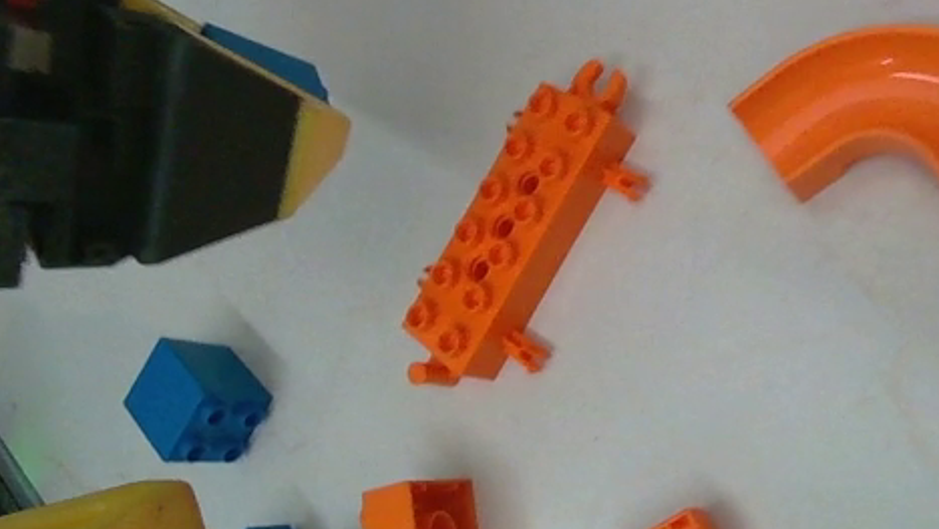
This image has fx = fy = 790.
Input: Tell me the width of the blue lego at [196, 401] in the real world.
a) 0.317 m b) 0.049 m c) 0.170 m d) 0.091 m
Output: b) 0.049 m
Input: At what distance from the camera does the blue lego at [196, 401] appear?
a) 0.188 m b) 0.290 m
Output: b) 0.290 m
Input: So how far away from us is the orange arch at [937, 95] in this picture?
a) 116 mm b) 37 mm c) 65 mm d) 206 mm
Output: d) 206 mm
